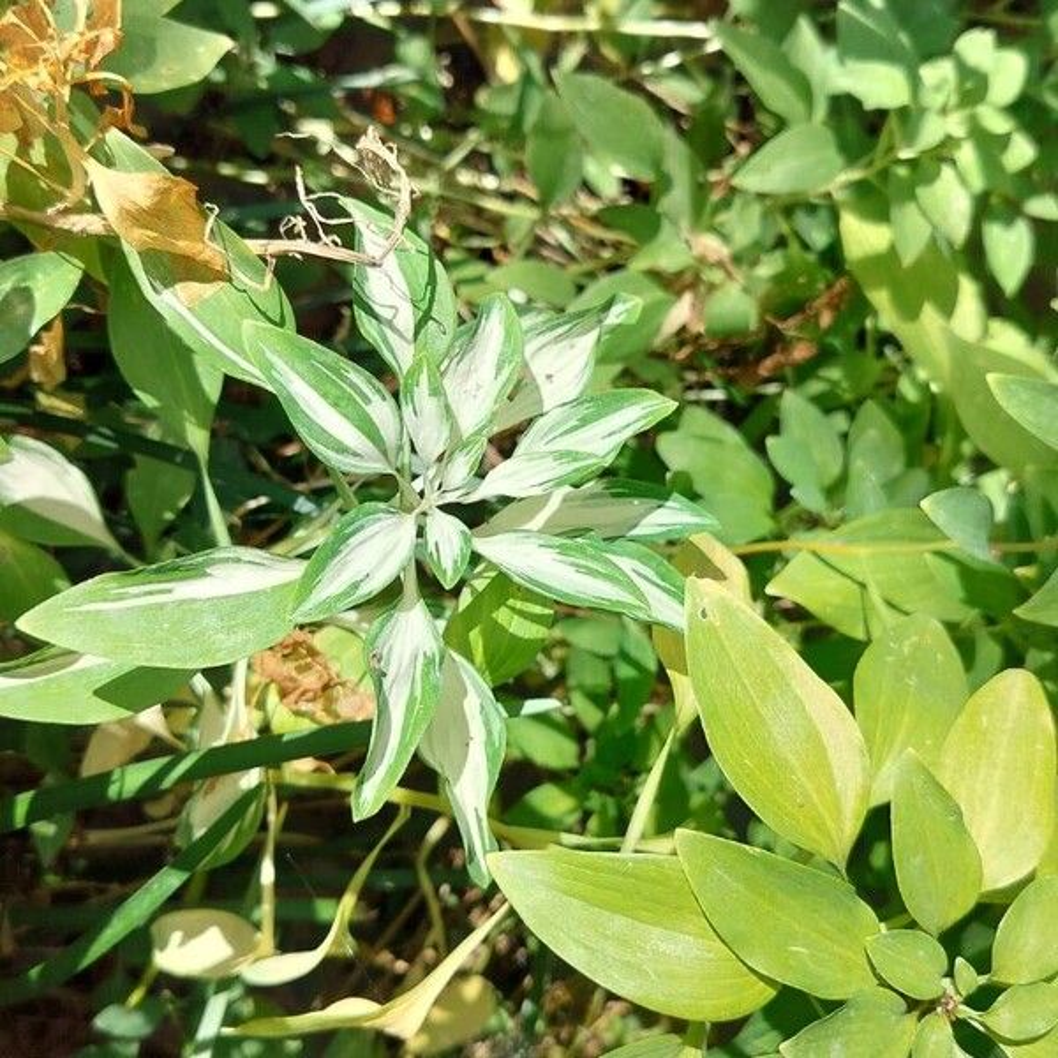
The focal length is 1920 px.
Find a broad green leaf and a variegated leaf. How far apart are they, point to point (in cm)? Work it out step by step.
Broad green leaf: at (776, 725), depth: about 45.9 cm
Variegated leaf: at (177, 610), depth: about 41.7 cm
Gap in the image plane: about 13.9 cm
Depth gap = 45.9 - 41.7 = 4.2 cm
Total distance = sqrt(gap in the image plane^2 + depth gap^2) = sqrt(13.9^2 + 4.2^2) = 14.5 cm
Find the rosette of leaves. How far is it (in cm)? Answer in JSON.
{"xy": [417, 521], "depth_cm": 44.7}
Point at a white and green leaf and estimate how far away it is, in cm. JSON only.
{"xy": [355, 561], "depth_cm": 41.8}
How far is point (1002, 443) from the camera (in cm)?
55.9
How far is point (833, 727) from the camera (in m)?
0.467
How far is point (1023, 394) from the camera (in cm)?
48.5
